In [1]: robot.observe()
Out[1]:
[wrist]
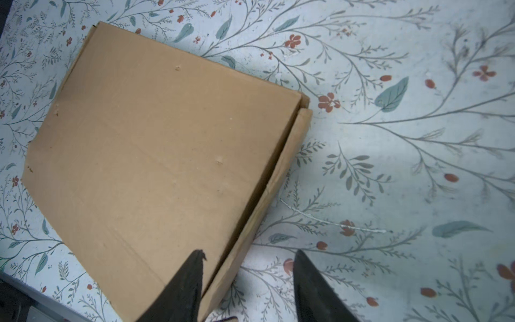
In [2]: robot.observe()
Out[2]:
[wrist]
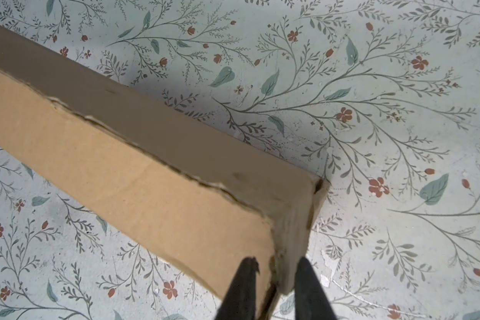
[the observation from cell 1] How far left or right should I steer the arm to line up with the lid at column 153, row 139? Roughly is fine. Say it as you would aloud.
Left eight centimetres.
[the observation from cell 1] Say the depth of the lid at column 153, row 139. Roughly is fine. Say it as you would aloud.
Sixteen centimetres.
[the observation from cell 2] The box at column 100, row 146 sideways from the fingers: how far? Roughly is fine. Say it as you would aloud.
Left ten centimetres.
